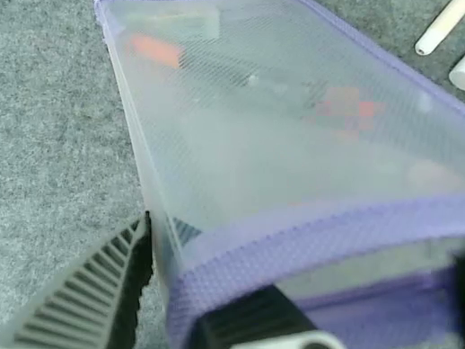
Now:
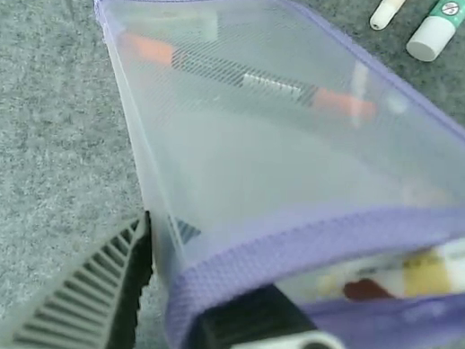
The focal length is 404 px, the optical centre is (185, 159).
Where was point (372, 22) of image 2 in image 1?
[418, 47]
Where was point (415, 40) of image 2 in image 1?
[459, 69]
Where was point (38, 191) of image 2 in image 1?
[71, 184]
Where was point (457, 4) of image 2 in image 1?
out of view
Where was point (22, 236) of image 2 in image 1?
[52, 227]
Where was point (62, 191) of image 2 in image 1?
[95, 186]
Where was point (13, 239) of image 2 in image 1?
[42, 230]
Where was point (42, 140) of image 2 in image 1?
[81, 134]
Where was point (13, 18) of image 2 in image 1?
[64, 11]
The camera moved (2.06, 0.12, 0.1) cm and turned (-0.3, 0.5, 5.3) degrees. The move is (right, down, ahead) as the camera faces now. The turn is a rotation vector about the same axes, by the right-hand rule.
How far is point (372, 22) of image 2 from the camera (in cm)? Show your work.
Same point in image 1: (418, 47)
Lens distortion: small
Corrected for the turn = (418, 47) rotated by (0.3, -0.5, -5.3) degrees = (402, 24)
Disparity in x = 402 − 372 = 30 px
Pixels from centre = 402 − 185 = 217 px
Depth = (focal length × move right − pixels from centre × move ahead) / disparity = (404 × 2.06 − 217 × 0.1) / 30 = (832.24 − 21.7) / 30 = 810.54 / 30 = 27.0 cm
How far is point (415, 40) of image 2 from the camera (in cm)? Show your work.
Same point in image 1: (459, 69)
Lens distortion: small
Corrected for the turn = (459, 69) rotated by (0.3, -0.5, -5.3) degrees = (445, 43)
Disparity in x = 445 − 415 = 30 px
Pixels from centre = 445 − 185 = 260 px
Depth = (focal length × move right − pixels from centre × move ahead) / disparity = (404 × 2.06 − 260 × 0.1) / 30 = (832.24 − 26) / 30 = 806.24 / 30 = 26.9 cm
